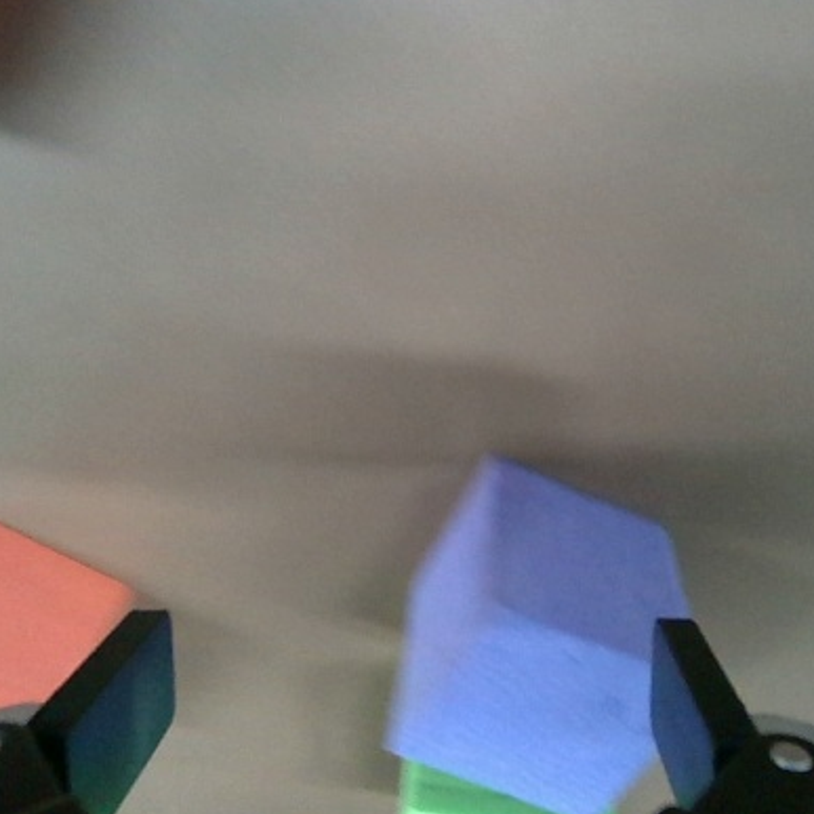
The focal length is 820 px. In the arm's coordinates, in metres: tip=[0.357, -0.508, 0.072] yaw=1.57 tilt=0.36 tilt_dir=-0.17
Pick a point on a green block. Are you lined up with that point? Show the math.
Green block: at (446, 812)
Spot straight below the gripper: (445, 445)
Gap right in the image ≈ 0.003 m
Gap up in the image ≈ -0.071 m
Image right, in the arm's axes = (cos(yaw), sin(yaw)) = (cos(1.57), sin(1.57)) = (0.001, 1.000)
Image up, in the arm's axes = (-sin(yaw), cos(yaw)) = (-1.000, 0.001)
Move = gap right × image right + gap up × image up = 0.003 × (0.001, 1.000) + (-0.071) × (-1.000, 0.001) = (0.071, 0.003) m
New position = tip + move = (0.357, -0.508) + (0.071, 0.003) = (0.428, -0.505) m
Length of the move = √(0.071² + 0.003²) = 0.071 m
Lined up (within 0.02 m)? 0.071 ≥ 0.02, so no
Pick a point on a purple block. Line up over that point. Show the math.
Purple block: at (545, 583)
Spot straight below the gripper: (445, 445)
Gap right in the image ≈ 0.027 m
Gap up in the image ≈ -0.007 m
Image right, in the arm's axes = (cos(yaw), sin(yaw)) = (cos(1.57), sin(1.57)) = (0.001, 1.000)
Image up, in the arm's axes = (-sin(yaw), cos(yaw)) = (-1.000, 0.001)
Move = gap right × image right + gap up × image up = 0.027 × (0.001, 1.000) + (-0.007) × (-1.000, 0.001) = (0.007, 0.027) m
New position = tip + move = (0.357, -0.508) + (0.007, 0.027) = (0.364, -0.481) m
Length of the move = √(0.007² + 0.027²) = 0.028 m
Lined up before moving (within 0.02 m)? 0.028 ≥ 0.02, so no
